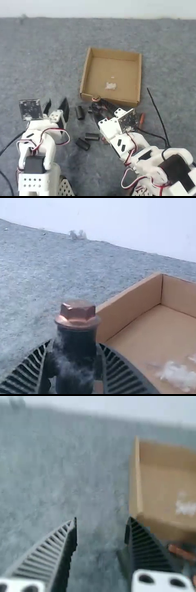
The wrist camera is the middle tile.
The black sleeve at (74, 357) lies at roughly 106mm from the camera.
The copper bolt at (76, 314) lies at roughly 104mm from the camera.
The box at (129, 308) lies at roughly 245mm from the camera.
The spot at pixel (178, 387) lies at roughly 192mm from the camera.
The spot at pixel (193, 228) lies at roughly 376mm from the camera.
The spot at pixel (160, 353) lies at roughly 223mm from the camera.
